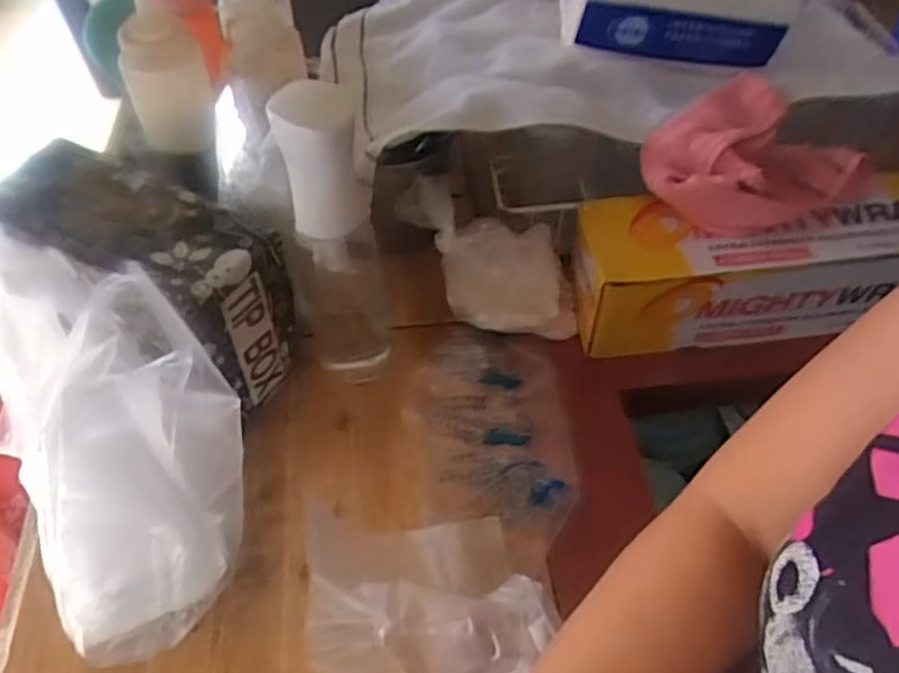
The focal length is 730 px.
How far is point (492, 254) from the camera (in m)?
0.65
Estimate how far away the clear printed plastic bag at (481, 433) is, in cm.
64.1
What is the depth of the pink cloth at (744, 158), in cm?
65.7
